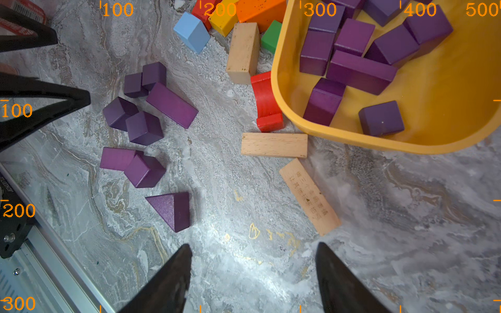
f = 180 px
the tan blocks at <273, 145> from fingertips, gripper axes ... 25 mm to the right / 7 mm up / 120 mm forward.
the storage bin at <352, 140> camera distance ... 133 mm.
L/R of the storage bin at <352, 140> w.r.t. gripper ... Right.
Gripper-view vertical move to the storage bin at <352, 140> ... Up.
